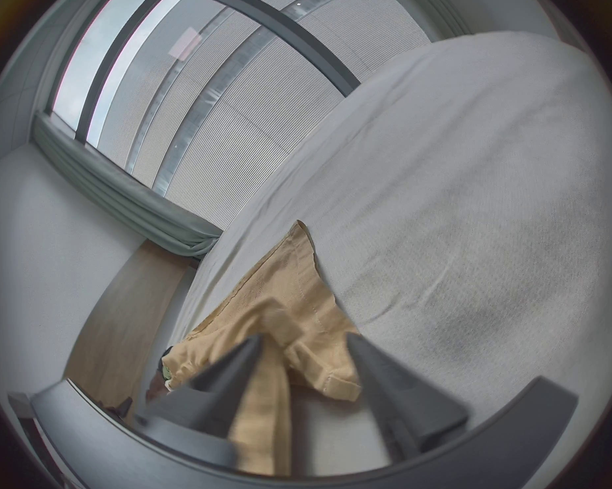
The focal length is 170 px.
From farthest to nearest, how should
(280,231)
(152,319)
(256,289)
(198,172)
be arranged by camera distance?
(198,172) → (152,319) → (280,231) → (256,289)

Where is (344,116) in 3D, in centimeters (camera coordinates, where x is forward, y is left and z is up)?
(48.4, -12.9, 42.6)

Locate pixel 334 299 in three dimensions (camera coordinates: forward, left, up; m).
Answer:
(0.130, -0.023, -0.043)

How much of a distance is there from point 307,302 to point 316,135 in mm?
709

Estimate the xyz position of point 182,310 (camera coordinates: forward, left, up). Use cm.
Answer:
(77.0, 68.1, -36.4)

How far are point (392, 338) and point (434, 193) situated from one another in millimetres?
112

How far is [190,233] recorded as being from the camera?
1.07 m

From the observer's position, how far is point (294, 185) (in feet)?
1.35

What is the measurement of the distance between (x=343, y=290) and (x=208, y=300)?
47.7cm

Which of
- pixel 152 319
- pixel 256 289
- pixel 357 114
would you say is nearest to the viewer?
pixel 256 289

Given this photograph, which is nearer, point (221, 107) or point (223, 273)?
point (223, 273)

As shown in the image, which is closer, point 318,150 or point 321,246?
point 321,246

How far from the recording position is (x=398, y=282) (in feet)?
0.34

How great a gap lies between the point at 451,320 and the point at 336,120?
667 mm

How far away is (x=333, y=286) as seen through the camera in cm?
14.4

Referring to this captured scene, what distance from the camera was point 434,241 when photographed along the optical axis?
0.10m

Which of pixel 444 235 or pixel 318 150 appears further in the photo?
pixel 318 150

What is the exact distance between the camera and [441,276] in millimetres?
83

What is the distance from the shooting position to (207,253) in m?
1.12

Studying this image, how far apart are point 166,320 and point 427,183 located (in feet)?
4.11

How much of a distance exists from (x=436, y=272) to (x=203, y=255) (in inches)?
55.88

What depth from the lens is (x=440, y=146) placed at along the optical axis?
0.13 m

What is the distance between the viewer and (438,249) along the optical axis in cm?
9.2
